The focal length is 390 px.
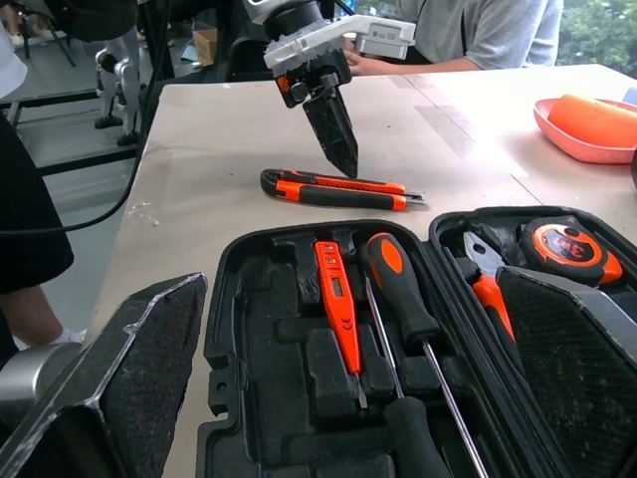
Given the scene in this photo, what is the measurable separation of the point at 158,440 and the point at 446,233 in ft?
0.82

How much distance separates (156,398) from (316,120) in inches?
11.56

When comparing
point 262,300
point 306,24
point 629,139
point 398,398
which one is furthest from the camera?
point 629,139

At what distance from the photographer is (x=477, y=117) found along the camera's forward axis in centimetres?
49.7

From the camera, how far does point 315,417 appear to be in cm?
18.9

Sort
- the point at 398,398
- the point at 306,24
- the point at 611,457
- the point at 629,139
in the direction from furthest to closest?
the point at 629,139 > the point at 306,24 > the point at 398,398 > the point at 611,457

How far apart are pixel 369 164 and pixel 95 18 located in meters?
0.26

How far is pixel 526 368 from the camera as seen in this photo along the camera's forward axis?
86 mm

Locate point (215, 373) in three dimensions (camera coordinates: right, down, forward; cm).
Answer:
(-4.8, 6.7, 19.3)

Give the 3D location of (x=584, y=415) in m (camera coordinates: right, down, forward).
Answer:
(0.047, 0.030, 0.067)

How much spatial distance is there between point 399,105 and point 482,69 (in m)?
0.48

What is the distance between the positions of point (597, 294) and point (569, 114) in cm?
44.4

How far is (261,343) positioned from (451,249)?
145mm

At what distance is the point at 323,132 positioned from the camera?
1.108 ft

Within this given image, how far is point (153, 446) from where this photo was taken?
6.8cm

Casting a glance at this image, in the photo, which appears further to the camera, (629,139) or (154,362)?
(629,139)

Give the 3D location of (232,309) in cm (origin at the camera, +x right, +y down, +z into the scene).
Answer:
(-4.7, 4.1, 23.0)

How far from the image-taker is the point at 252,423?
0.610 feet

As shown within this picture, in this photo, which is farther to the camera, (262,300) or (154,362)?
(262,300)

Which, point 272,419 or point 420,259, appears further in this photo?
point 420,259

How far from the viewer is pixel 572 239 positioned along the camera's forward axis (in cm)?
26.4

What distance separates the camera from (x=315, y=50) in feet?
0.97

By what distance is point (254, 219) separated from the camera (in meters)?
0.34
